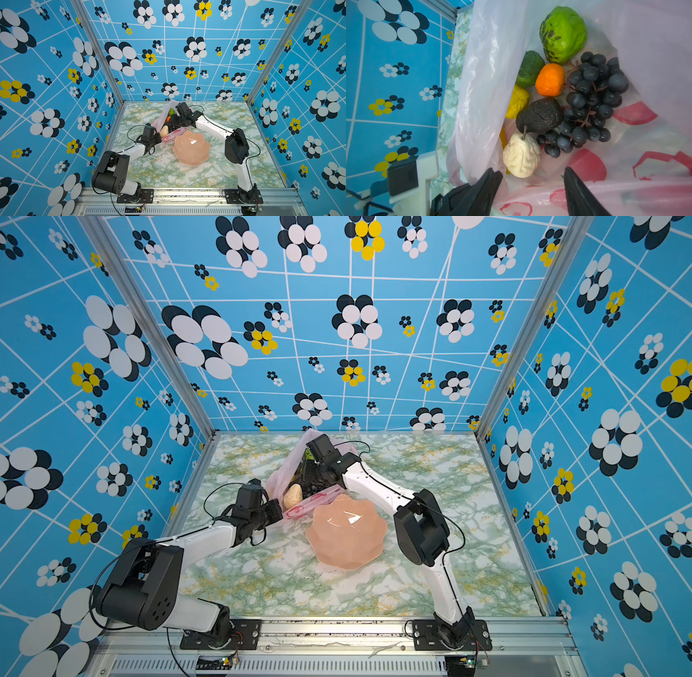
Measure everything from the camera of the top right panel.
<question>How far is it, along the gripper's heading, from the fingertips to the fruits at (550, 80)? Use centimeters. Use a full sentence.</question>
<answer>The forward offset of the fruits at (550, 80) from the gripper's fingertips along the approach axis is 11.2 centimeters.</answer>
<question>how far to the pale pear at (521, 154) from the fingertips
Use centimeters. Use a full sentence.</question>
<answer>From the end effector fingertips to the pale pear at (521, 154) it is 8.0 centimeters.</answer>
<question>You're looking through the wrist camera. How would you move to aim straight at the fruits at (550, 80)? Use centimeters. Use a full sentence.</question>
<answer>Aligning the claw with the fruits at (550, 80) in the gripper's own frame takes 3.4 centimeters to the right and 4.0 centimeters up.</answer>
